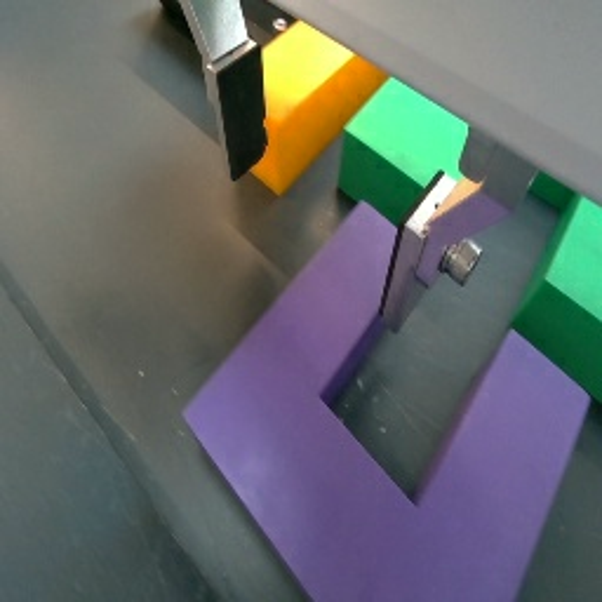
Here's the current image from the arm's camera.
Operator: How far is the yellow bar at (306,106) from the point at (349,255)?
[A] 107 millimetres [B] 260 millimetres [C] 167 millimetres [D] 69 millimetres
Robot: D
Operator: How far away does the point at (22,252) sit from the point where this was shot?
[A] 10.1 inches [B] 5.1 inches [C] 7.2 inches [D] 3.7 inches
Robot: C
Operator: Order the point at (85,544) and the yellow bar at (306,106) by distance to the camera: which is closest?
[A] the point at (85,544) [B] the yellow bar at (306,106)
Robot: A
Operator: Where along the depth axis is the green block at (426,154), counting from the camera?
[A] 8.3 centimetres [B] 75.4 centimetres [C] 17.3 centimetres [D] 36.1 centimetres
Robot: C
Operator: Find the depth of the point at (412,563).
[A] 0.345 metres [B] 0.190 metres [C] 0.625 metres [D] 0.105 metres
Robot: D
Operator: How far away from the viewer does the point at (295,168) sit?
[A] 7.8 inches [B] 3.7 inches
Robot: A
